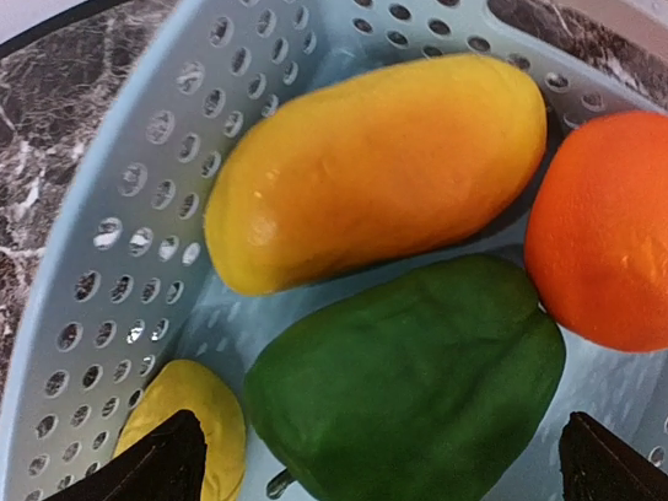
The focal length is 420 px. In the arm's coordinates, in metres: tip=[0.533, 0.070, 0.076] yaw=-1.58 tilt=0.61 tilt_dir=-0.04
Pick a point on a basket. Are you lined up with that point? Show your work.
Basket: at (292, 14)
Going straight down, the gripper lands at: (382, 442)
Error right in the image ≈ -0.029 m
Error up in the image ≈ 0.127 m
Image right, in the arm's axes = (cos(yaw), sin(yaw)) = (cos(-1.58), sin(-1.58)) = (-0.009, -1.000)
Image up, in the arm's axes = (-sin(yaw), cos(yaw)) = (1.000, -0.009)
Move = error right · image right + error up · image up = -0.029 · (-0.009, -1.000) + 0.127 · (1.000, -0.009) = (0.127, 0.028) m
New position = tip + move = (0.533, 0.070) + (0.127, 0.028) = (0.660, 0.098) m
Distance to move = √(0.127² + 0.028²) = 0.130 m
Lined up (within 0.02 m)? 0.130 ≥ 0.02, so no
